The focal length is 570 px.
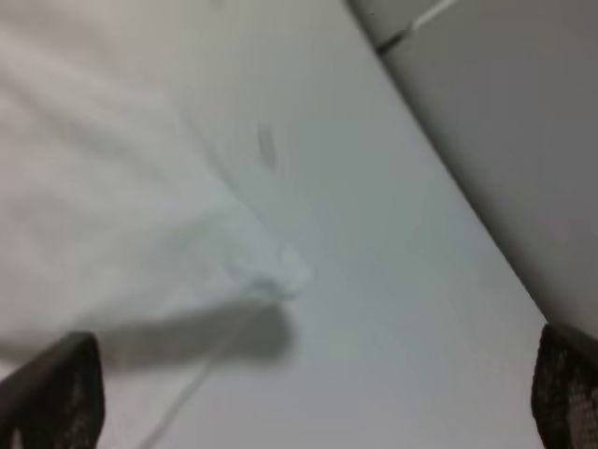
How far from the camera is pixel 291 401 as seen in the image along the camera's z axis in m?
0.43

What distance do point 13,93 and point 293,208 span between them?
224 millimetres

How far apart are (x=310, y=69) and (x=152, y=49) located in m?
0.14

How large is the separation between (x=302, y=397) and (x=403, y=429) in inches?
4.51

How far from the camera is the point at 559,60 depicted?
47.9 cm

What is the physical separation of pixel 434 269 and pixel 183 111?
0.929 ft

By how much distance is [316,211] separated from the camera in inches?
18.98

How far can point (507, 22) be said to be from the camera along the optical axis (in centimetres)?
48.5

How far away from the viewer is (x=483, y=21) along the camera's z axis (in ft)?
1.63

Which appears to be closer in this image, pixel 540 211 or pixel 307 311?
pixel 307 311

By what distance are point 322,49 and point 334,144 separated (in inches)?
3.37

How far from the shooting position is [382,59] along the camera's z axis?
585mm

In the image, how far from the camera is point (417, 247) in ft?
1.79

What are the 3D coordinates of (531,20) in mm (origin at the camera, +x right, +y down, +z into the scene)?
(189, -168, 471)

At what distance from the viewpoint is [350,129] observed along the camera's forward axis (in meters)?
0.52

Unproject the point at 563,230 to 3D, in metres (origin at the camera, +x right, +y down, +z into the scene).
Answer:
(0.267, 0.005, 0.583)

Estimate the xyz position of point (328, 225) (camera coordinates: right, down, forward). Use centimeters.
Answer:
(2.4, 0.0, 48.8)

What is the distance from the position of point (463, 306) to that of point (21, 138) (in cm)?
42.5

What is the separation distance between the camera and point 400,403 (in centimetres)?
50.4

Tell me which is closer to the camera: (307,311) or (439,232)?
(307,311)
